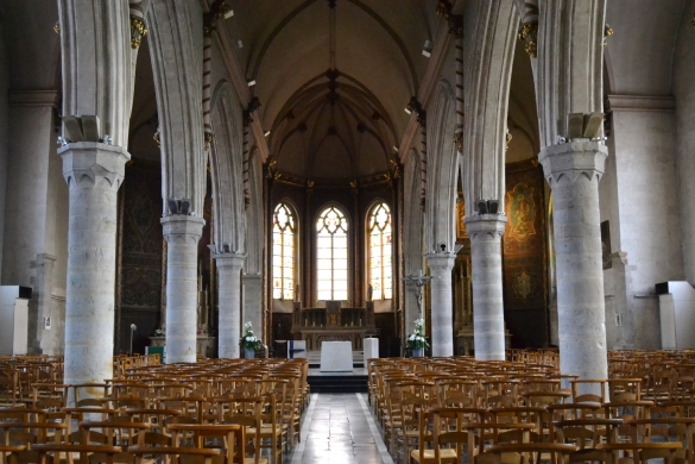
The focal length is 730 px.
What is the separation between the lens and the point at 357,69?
3310 centimetres

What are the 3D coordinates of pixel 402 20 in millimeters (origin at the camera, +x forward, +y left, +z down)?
(26063, -1926, -7436)

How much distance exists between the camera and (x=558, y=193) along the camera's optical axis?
11.7 meters

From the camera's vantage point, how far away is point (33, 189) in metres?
22.0

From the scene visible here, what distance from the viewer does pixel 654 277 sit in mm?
22401

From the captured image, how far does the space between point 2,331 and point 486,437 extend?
1890 centimetres

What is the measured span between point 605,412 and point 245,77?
2173cm

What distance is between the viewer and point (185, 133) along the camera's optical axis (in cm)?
1771

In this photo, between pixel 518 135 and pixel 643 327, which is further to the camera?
pixel 518 135

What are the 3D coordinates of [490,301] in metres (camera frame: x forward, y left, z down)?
(17.77, -3.46, 1.69)

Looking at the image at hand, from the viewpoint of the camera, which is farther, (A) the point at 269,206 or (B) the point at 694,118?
(A) the point at 269,206

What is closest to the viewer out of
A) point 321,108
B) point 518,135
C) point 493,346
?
point 493,346

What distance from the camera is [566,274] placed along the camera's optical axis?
11.5m

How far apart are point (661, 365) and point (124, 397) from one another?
867 centimetres

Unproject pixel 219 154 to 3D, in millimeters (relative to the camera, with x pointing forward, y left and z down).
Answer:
(24587, 4298, -2604)

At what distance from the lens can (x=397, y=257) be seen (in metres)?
34.9

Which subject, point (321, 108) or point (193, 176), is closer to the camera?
point (193, 176)

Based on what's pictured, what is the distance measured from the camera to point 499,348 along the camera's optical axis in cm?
1790

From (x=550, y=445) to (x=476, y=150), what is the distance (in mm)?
15123

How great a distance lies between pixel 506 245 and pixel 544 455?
2591 cm

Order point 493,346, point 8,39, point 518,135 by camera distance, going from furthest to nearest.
point 518,135
point 8,39
point 493,346

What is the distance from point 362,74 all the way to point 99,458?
30.3 metres

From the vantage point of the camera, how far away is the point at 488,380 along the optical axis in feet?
27.8
